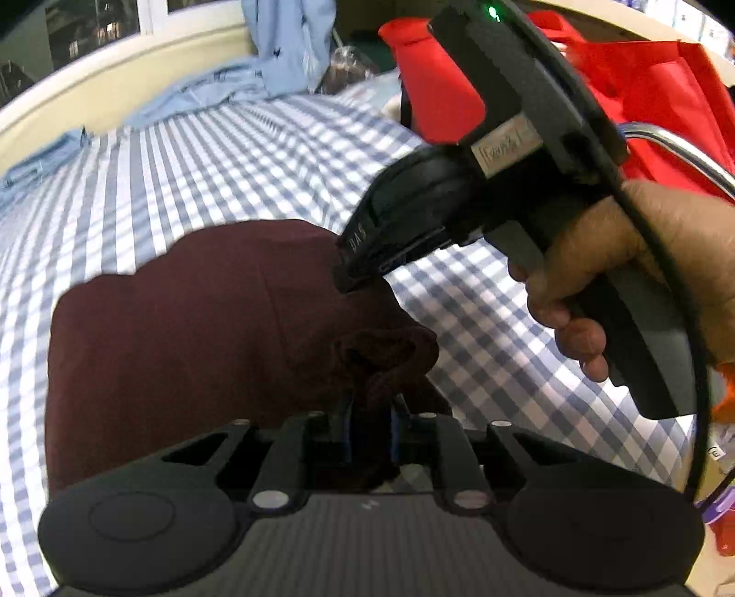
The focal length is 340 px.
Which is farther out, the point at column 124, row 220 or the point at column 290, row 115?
the point at column 290, row 115
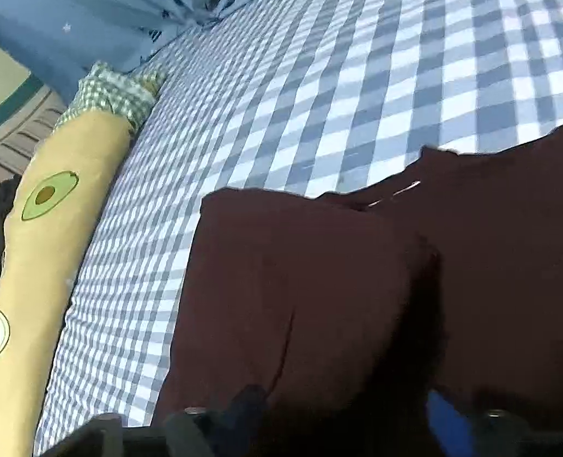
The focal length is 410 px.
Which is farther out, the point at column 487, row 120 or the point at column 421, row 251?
the point at column 487, row 120
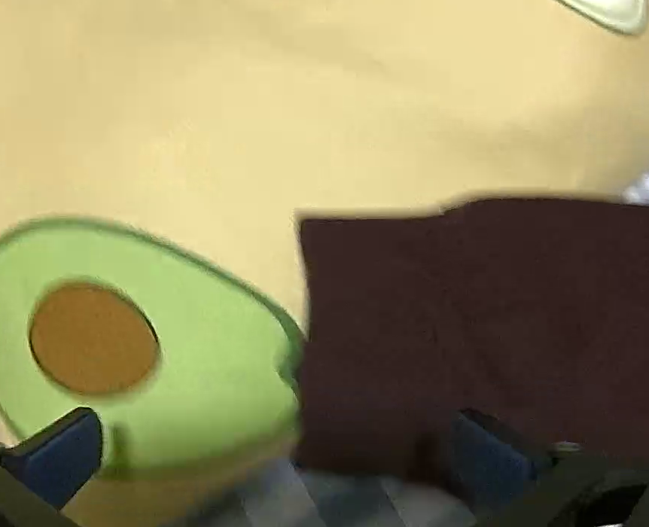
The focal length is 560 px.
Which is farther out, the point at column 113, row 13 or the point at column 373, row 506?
the point at column 113, row 13
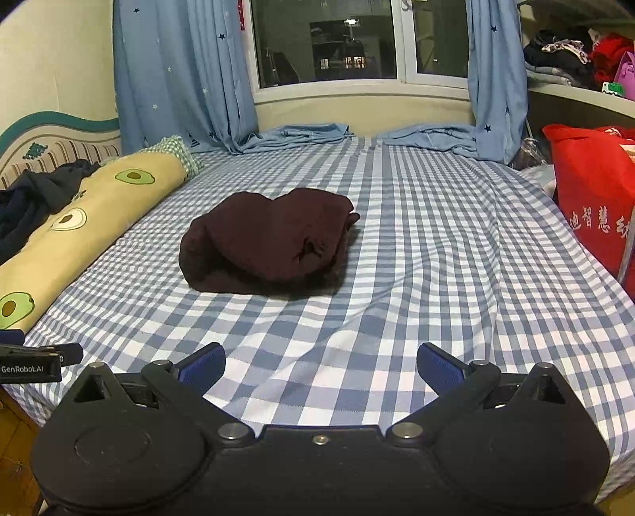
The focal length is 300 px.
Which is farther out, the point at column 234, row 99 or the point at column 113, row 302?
the point at column 234, row 99
